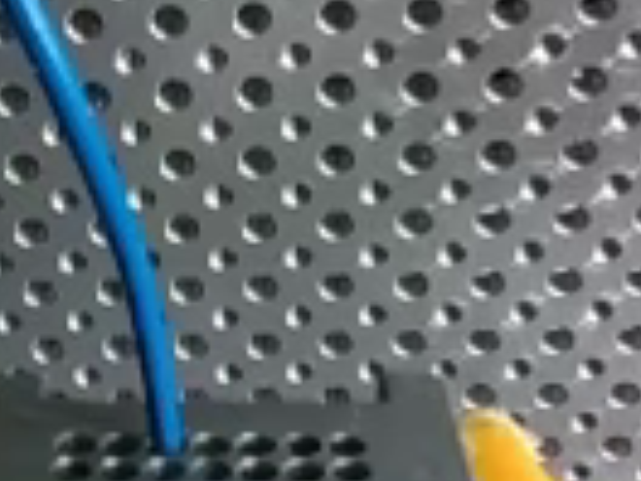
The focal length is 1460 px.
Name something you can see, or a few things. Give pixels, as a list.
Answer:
- thin blue cable (41, 60)
- black rectangular multi-hole connector (201, 473)

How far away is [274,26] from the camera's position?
34.8cm

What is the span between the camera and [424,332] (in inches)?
15.92

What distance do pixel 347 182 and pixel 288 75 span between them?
0.114 ft

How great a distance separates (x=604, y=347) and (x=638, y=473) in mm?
53

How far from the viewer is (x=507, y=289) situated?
15.60 inches

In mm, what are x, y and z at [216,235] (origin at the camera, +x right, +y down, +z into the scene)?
(-27, -1, 383)

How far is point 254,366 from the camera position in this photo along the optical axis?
0.410 m

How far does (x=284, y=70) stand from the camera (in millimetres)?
355

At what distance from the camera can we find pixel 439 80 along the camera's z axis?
0.359m

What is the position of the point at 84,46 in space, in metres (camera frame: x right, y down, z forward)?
(-0.057, -0.047, 0.348)

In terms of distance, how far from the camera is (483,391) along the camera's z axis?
423 millimetres

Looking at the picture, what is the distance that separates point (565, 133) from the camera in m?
0.369

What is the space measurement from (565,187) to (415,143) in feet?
0.132
